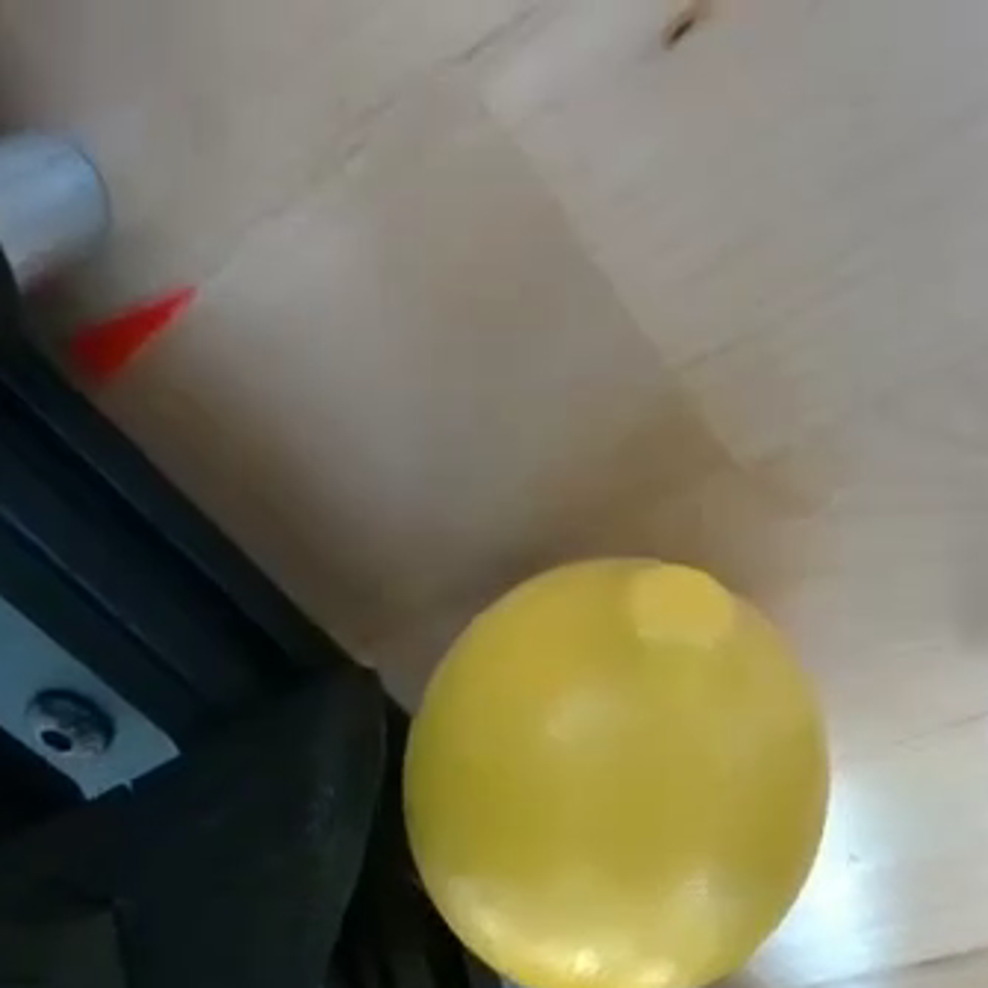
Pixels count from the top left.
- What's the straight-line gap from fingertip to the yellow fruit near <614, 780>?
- 2.5 centimeters.
